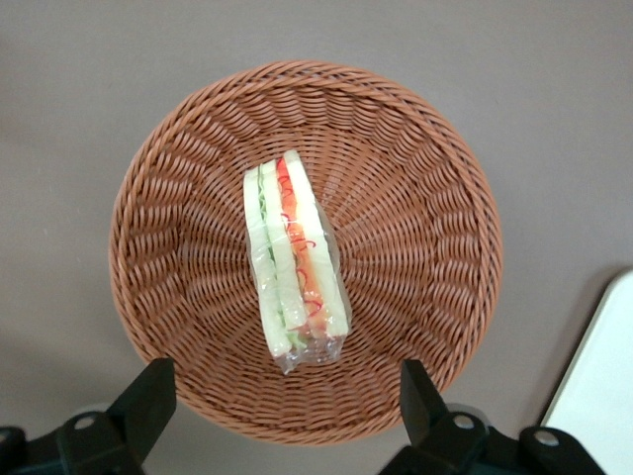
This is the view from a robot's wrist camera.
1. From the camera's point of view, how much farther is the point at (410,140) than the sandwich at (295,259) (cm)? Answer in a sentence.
It's 4.5 cm deeper.
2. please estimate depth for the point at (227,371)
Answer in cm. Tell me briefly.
33.0 cm or so.
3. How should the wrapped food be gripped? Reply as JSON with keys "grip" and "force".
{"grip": "across its narrow sides", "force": "gentle"}
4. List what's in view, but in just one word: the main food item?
Sandwich
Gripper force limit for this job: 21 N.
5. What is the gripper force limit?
The gripper force limit is 21 N.
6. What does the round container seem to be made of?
Woven wicker or rattan
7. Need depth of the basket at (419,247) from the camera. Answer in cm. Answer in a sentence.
It's about 32.1 cm away.
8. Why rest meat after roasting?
To let the juices redistribute
